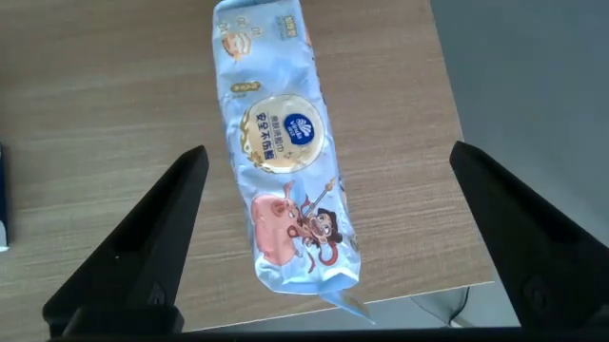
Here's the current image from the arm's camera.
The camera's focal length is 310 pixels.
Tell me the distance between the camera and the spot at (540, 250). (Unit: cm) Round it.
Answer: 8 centimeters
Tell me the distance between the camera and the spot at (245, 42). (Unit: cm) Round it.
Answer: 23 centimeters
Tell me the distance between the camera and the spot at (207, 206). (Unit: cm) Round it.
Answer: 31 centimeters
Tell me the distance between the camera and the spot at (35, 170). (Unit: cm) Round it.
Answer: 31 centimeters
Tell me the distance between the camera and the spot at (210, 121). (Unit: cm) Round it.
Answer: 32 centimeters
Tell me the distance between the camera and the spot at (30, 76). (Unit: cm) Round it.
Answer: 32 centimeters
